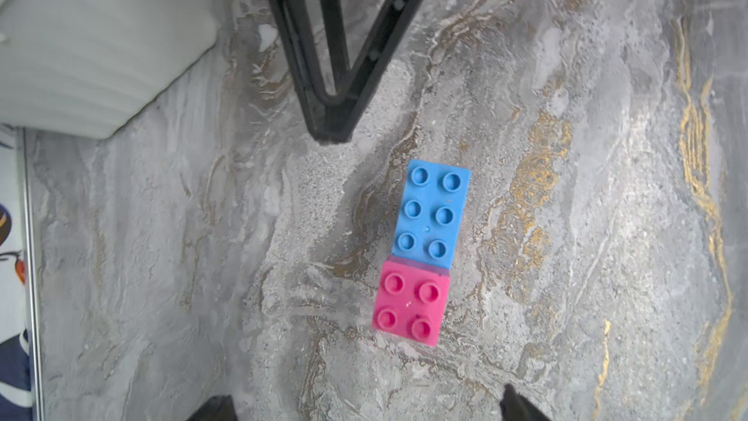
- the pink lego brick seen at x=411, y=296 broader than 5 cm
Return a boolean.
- false
